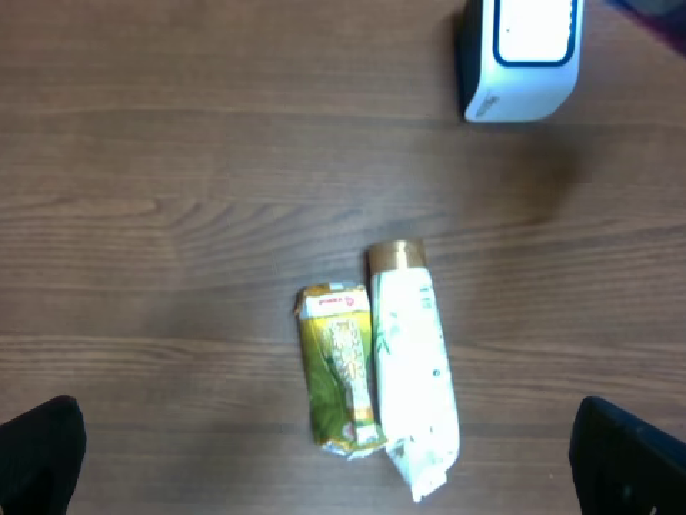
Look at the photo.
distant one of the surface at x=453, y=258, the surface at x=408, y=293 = the surface at x=453, y=258
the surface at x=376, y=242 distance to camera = 43 centimetres
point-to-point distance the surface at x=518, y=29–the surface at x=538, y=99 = 6 centimetres
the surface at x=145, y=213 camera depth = 41 centimetres
